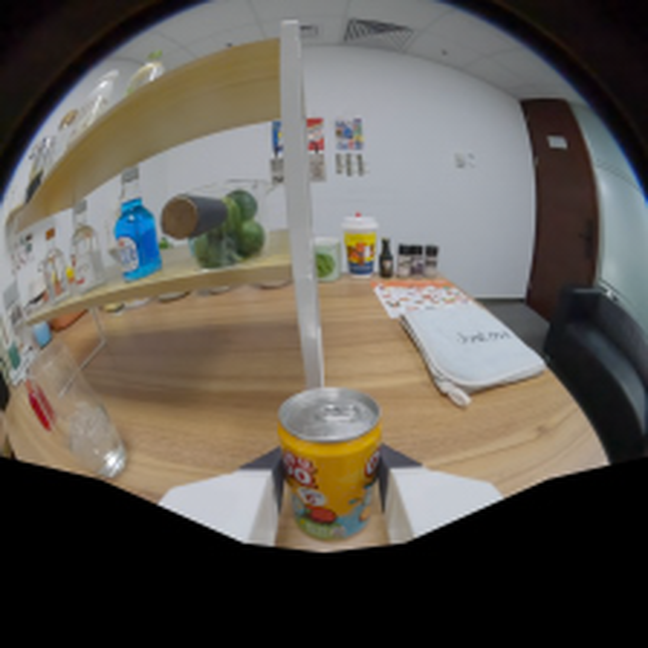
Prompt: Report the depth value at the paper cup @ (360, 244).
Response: About 56.2 centimetres.

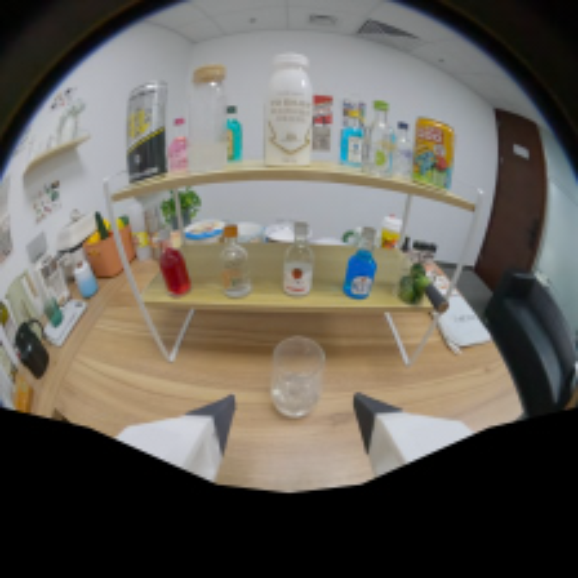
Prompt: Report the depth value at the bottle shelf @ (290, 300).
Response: About 30.4 centimetres.

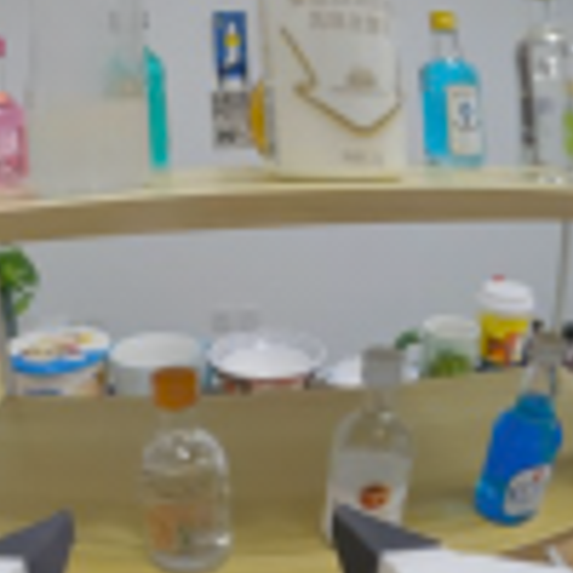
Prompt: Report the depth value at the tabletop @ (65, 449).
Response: About 29.2 centimetres.

